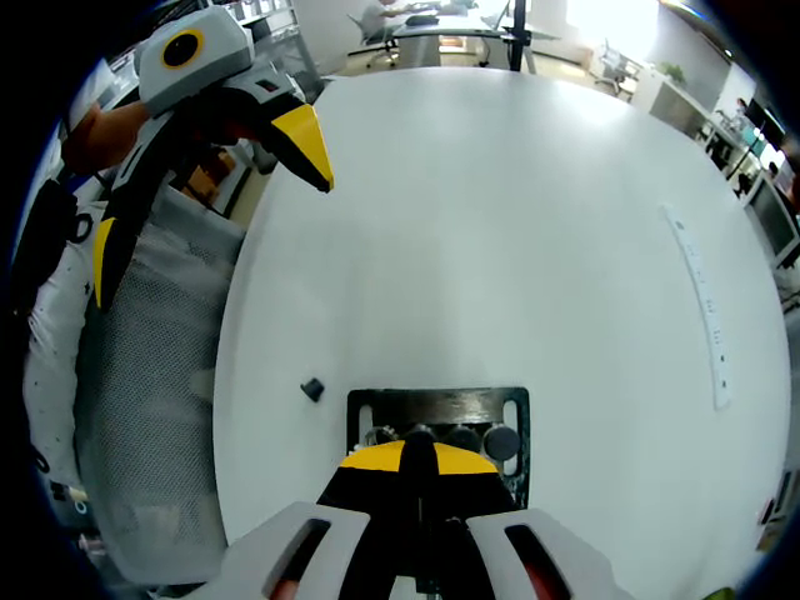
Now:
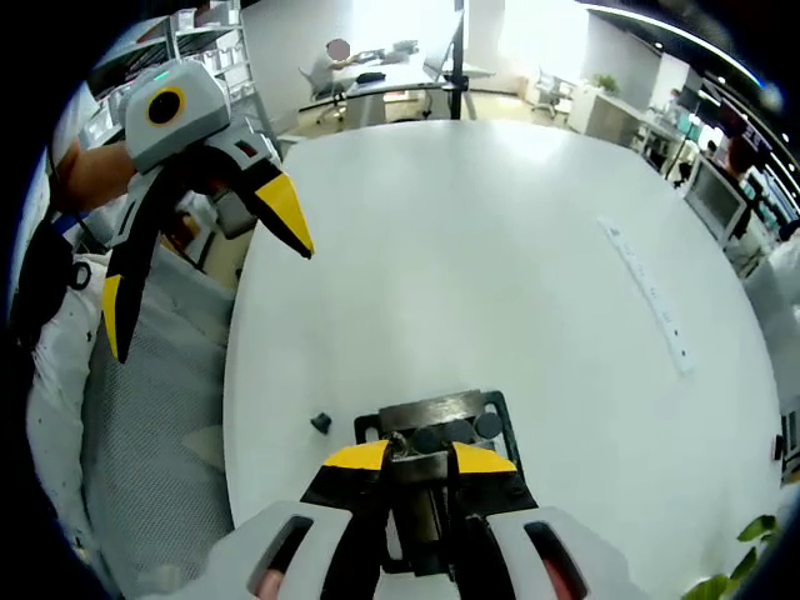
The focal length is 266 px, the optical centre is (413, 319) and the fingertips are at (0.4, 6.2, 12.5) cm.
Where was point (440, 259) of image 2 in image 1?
[483, 217]
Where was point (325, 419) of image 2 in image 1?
[317, 386]
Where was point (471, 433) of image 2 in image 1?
[479, 447]
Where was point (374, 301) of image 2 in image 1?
[402, 263]
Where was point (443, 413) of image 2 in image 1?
[452, 411]
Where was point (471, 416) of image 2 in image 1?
[485, 423]
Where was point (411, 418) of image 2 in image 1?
[413, 411]
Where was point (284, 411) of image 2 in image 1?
[281, 373]
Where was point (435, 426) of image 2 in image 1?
[438, 427]
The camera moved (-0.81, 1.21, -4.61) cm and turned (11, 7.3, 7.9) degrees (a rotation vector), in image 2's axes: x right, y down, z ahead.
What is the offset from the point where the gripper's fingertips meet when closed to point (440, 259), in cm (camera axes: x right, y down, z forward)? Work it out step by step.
Same point in image 1: (483, 217)
Lens distortion: small
Corrected for the turn = (483, 217) rotated by (-11, -7.3, -7.9) degrees = (435, 268)
Disparity in y = 268 - 259 = 9 px, too small to triangulate
Estimated depth ≈ 31.7 cm
Right of the camera ≈ 3.2 cm
Down from the camera ≈ -7.3 cm
From the fingertips = (right, down, depth) - fingertips = (3.2, -7.3, 31.7) - (0.4, 6.2, 12.5) = (2.8, -13.5, 19.2) cm
If I closed now, would that point be between the fingertips? no
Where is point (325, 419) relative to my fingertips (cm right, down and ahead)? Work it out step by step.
Same point in image 1: (317, 386)
Lens distortion: too large to triangulate
Estimated depth ≈ 22.1 cm
Right of the camera ≈ -8.1 cm
Down from the camera ≈ 9.1 cm
From the fingertips = (right, down, depth) - fingertips = (-8.1, 9.1, 22.1) - (0.4, 6.2, 12.5) = (-8.5, 2.9, 9.6) cm
If I closed now, would that point be between the fingertips? no
